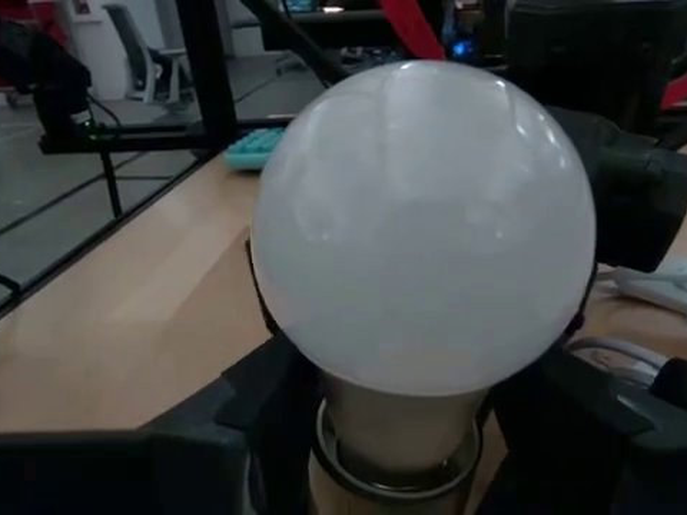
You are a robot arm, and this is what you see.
**Question:** Camera-to-spot at (x=371, y=155) range?
**Answer:** From the viewpoint of this photo, the spot at (x=371, y=155) is 66 millimetres away.

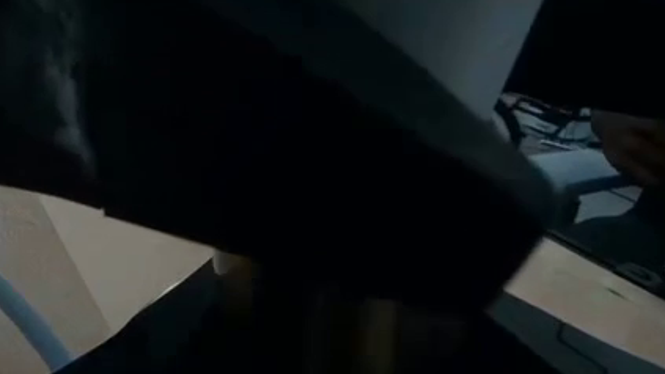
**Question:** Camera-to-spot at (x=511, y=332) range?
**Answer:** From the viewpoint of this photo, the spot at (x=511, y=332) is 74 millimetres away.

